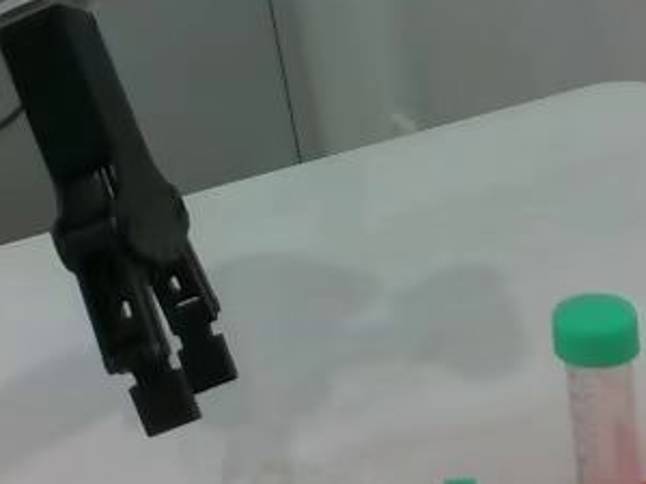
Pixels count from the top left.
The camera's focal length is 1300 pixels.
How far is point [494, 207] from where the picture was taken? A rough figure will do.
It's 77 cm away.
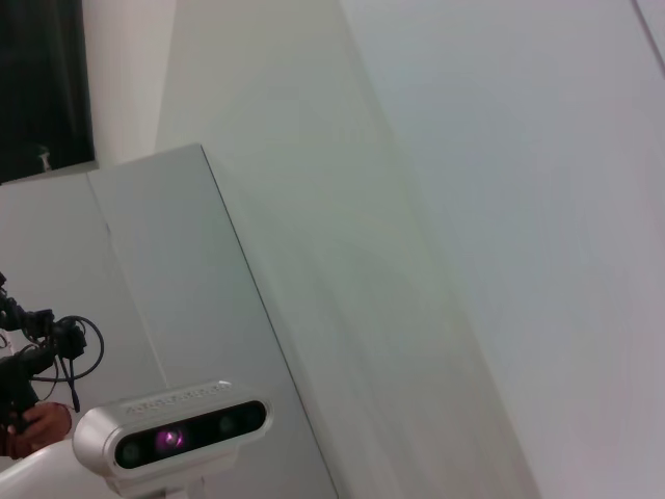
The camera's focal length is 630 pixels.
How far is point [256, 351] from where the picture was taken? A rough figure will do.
It's 152 cm away.
